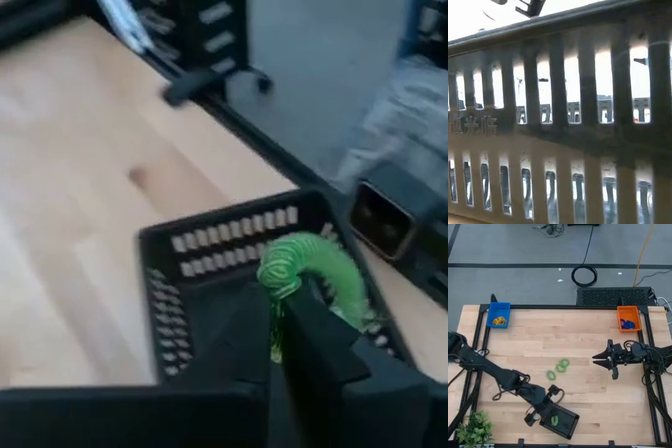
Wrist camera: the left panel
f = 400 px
Between point 51,46 and point 295,358, which is nearer the lens?
point 295,358
Camera-wise, the green spring keychain seen at 320,270 or the black basket seen at 203,243, which is closer?
the green spring keychain
Estimate how far from the lens point 115,378 is.
about 23.4 cm
Which is farther away in this picture, point 226,54 or point 246,226?
point 226,54
Give the 3D distance separating the black basket seen at 203,243 and the green spring keychain seen at 320,270.
about 12.9 cm
Is point 368,56 nearer to the camera than point 177,231, or the other way round?
point 177,231
what's the real distance point 115,378 to point 368,56
about 178.5 cm
